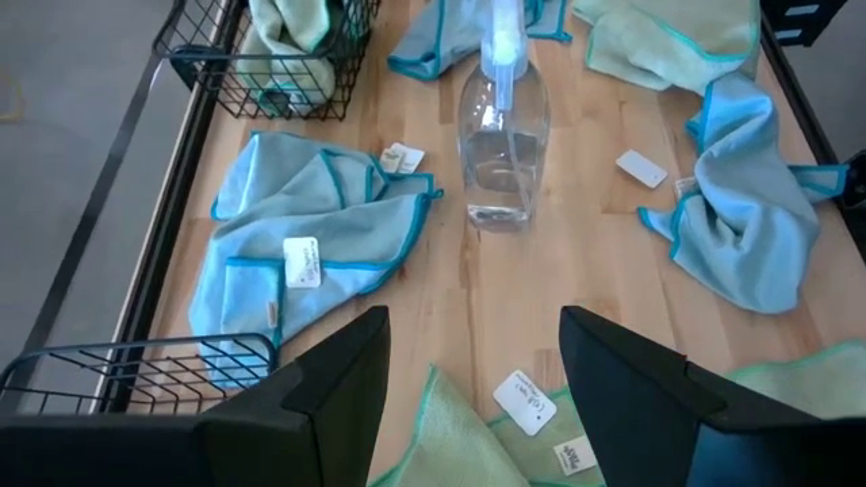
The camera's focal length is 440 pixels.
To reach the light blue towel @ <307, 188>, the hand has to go left.
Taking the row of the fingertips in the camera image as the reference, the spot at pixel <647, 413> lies below it.
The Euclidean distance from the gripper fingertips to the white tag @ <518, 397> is 12 inches.
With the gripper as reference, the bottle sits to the right.
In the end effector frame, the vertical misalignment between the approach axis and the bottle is 2 inches up.
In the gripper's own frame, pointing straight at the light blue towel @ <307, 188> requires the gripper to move down.
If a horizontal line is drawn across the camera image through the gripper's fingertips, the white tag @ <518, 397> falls below it.
